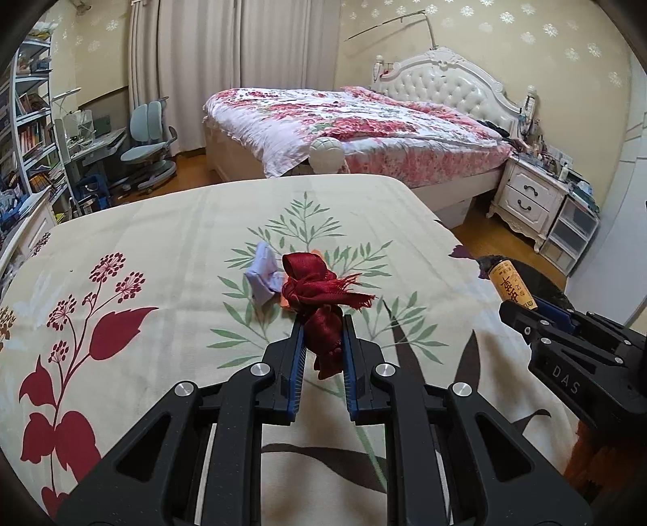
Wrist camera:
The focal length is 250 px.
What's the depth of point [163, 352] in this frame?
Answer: 15.4 cm
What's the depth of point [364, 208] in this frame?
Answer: 32.6 cm
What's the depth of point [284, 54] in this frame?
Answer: 213.0 cm
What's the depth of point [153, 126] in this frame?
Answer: 164.0 cm
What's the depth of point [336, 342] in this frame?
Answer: 10.1 cm
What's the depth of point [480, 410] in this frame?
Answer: 5.0 cm
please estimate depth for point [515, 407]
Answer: 13.1 cm
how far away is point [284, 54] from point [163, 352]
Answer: 318.3 cm
